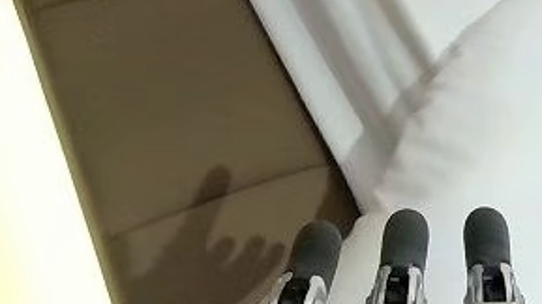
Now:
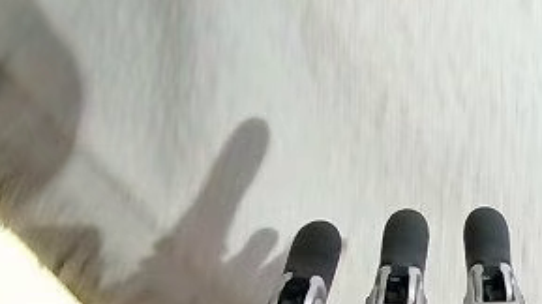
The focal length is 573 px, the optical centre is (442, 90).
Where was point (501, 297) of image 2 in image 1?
on the gripper
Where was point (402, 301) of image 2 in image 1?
on the gripper
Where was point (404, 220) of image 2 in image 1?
on the gripper
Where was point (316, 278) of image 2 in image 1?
on the gripper
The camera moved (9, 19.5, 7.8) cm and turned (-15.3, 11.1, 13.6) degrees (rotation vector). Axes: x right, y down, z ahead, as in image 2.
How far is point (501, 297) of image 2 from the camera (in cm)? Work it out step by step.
In image 1: it moves with the camera, so can't triangulate
Depth ≈ 12.8 cm
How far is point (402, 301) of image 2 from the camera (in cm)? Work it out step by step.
In image 1: it moves with the camera, so can't triangulate
Depth ≈ 12.7 cm
